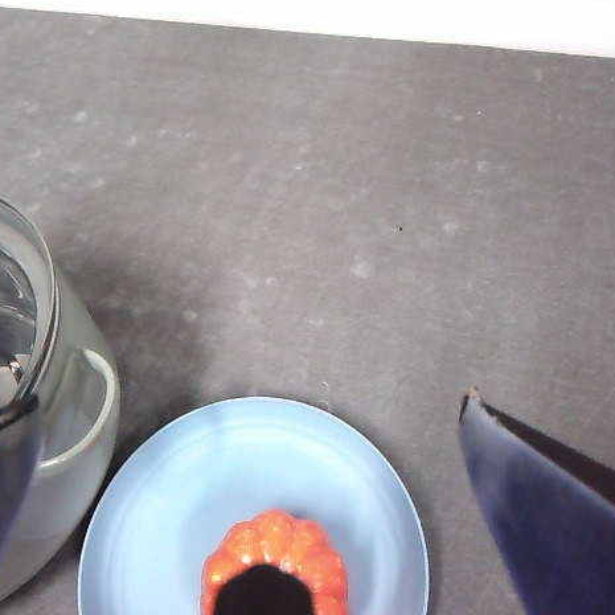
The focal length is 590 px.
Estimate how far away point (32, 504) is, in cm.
30.9
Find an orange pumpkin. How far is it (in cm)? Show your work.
Position in the image: (274, 538)
Opposite edges: (205, 562), (343, 562)
Apparent size = 343 - 205 = 138 px
Real size ~ 7.2 cm
Depth = focal length * real size / apparent size = 590 * 7.2 / 138 = 30.8 cm
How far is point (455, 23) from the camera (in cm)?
64.7
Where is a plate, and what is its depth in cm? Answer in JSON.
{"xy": [233, 459], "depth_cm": 39.9}
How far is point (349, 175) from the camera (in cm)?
55.3
